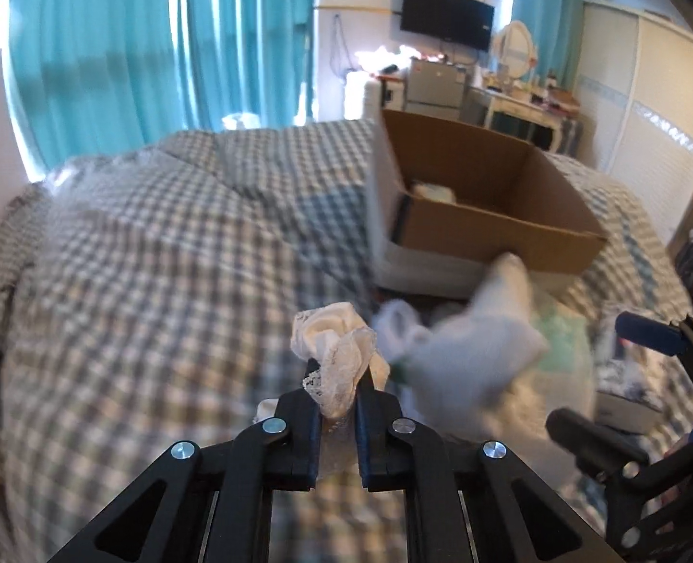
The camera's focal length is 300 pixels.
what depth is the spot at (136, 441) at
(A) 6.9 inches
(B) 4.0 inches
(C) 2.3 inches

(B)

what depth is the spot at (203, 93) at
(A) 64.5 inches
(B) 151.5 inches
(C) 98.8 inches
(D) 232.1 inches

(A)

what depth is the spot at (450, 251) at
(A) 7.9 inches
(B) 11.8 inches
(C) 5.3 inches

(A)

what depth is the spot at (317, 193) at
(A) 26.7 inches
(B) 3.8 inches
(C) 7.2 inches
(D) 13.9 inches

(D)

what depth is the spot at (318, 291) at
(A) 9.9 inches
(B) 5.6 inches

(A)

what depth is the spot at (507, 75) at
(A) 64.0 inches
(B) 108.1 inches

(A)

